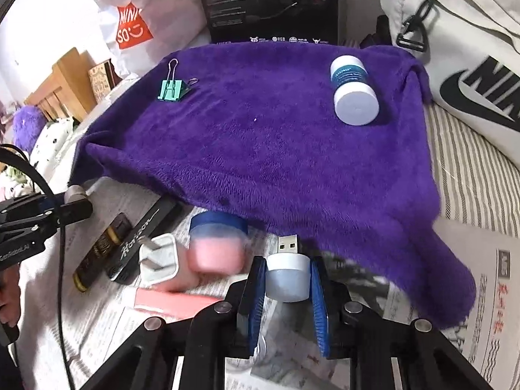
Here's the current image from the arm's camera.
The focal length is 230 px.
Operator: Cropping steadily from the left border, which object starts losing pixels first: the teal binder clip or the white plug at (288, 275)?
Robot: the teal binder clip
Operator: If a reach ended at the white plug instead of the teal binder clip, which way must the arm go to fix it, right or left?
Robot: left
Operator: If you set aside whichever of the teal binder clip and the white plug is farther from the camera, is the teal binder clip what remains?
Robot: no
